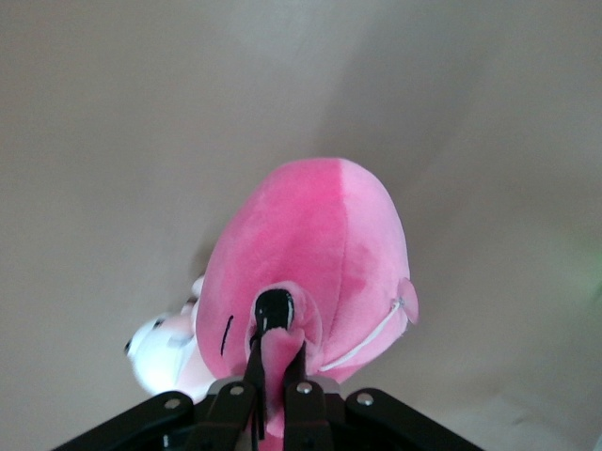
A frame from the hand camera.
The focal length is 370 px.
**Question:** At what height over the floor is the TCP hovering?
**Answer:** 352 mm.

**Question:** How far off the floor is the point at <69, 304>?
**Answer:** 0 mm.

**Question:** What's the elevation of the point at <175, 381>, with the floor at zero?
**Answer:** 170 mm.

